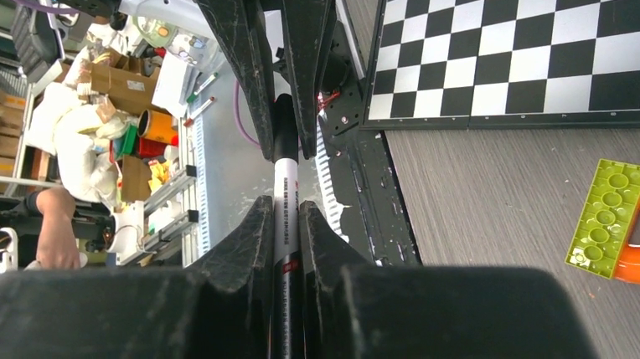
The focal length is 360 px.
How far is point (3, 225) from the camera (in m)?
0.827
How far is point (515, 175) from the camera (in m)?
0.384
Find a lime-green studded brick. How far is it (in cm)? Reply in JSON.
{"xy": [609, 212], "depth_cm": 30.1}
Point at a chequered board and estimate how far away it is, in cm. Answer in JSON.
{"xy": [513, 44], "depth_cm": 39.0}
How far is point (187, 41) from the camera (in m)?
0.830
